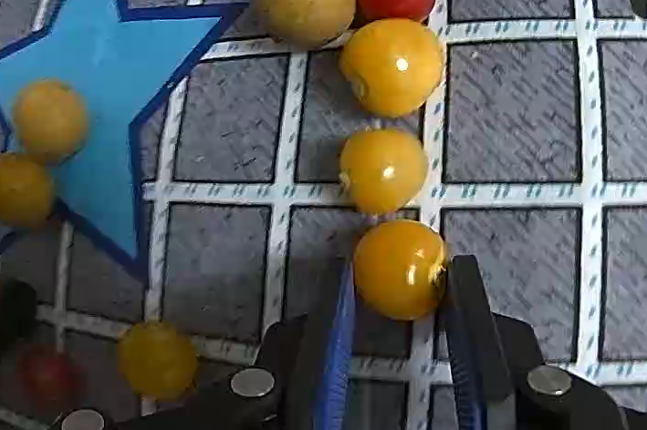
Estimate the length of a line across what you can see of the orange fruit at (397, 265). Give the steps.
Real size: about 2.2 cm
Edge pixels: (387, 318), (406, 219)
Apparent size = sqrt((406 - 387)^2 + (318 - 219)^2) = 101 px
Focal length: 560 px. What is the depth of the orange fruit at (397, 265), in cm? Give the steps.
Distance = focal length * real size / apparent size = 560 * 2.2 / 101 = 12.2 cm
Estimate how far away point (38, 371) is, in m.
0.133
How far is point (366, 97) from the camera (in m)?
0.131
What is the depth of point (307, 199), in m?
0.141
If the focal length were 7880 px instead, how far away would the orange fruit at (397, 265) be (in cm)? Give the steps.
Distance = focal length * real size / apparent size = 7880 * 2.2 / 101 = 171.6 cm
